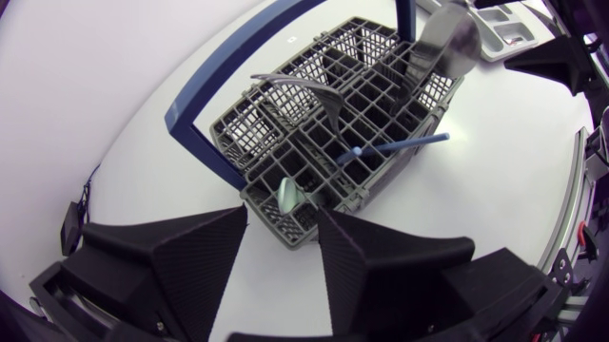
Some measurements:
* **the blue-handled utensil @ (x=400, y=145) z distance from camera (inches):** 5.7
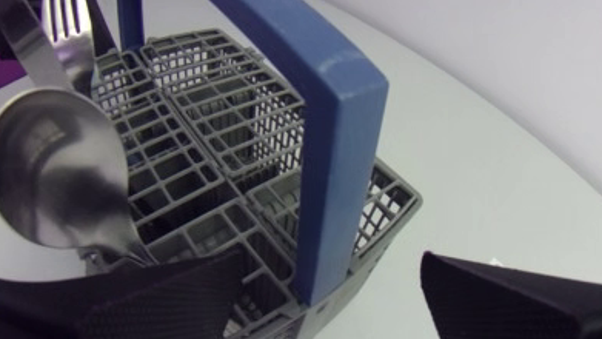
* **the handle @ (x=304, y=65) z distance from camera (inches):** 2.8
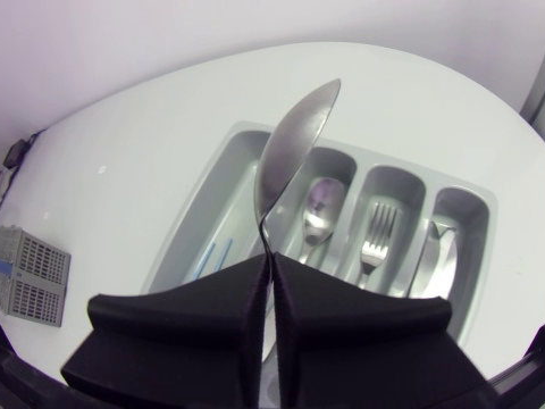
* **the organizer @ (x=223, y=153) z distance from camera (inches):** 10.7
